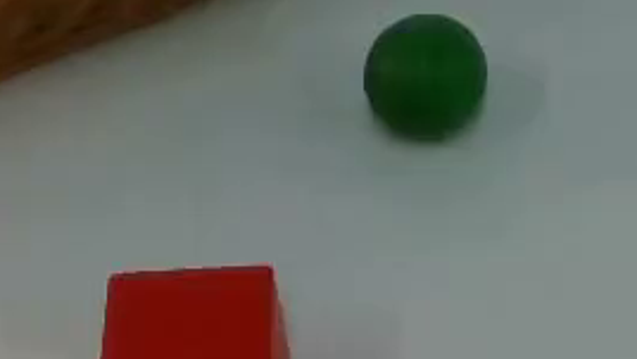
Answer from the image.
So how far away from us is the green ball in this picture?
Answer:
~49.3 cm
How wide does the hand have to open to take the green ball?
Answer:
~4.2 cm
